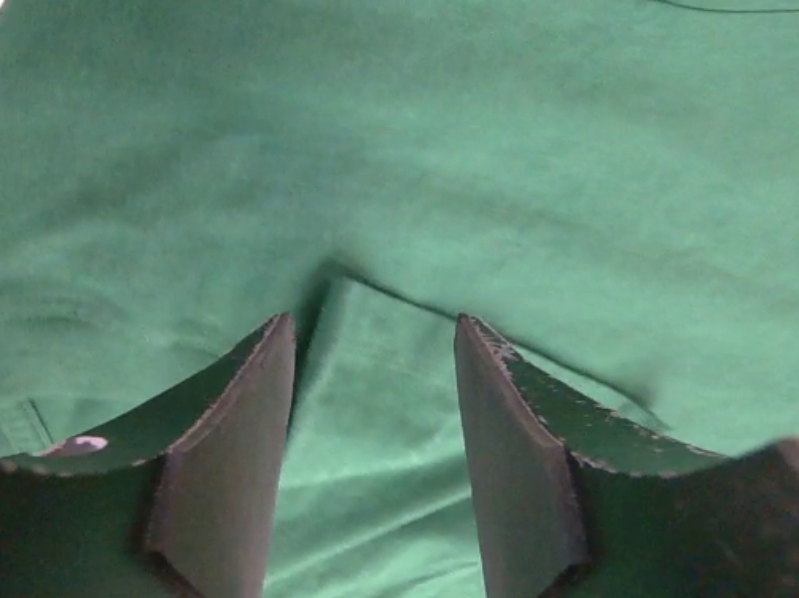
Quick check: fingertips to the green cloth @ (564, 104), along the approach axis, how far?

6.9 cm

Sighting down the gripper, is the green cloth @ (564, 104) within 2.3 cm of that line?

nope

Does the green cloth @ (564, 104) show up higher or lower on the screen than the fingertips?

higher

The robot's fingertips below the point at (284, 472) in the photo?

nope

